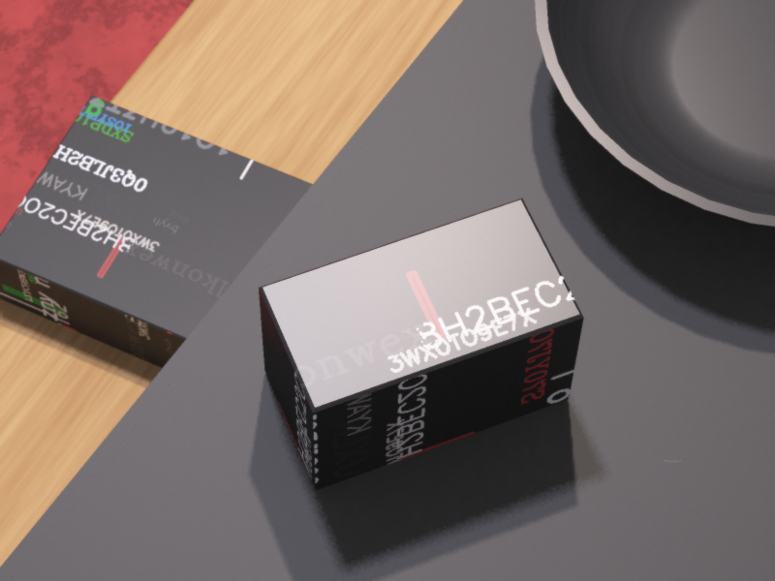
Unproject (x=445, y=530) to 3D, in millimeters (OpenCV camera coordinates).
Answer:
(14, 57, 515)

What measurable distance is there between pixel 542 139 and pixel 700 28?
55 millimetres

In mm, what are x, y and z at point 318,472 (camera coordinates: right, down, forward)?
(-16, 43, 511)

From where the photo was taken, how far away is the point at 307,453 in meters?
0.512

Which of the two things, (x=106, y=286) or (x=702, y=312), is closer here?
(x=702, y=312)

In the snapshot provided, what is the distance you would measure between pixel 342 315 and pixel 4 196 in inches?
59.50

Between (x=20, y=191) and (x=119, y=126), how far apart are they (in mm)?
1049

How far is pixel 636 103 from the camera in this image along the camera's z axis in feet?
1.871

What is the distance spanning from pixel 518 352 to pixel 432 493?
44 millimetres

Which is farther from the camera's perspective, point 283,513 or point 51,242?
point 51,242

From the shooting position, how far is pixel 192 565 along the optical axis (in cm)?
51.0

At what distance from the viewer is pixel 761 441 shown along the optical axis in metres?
0.528

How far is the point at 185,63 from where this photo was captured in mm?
1006

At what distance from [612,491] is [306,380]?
8.4 centimetres

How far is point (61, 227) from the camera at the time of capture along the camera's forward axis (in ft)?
3.009

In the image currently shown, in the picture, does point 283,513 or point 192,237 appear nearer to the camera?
point 283,513

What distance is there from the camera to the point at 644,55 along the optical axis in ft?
1.906

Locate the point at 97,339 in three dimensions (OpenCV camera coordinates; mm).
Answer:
(-124, 21, 930)

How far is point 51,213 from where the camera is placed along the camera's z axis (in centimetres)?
92.0

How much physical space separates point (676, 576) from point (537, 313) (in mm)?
72

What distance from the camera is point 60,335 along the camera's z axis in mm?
933
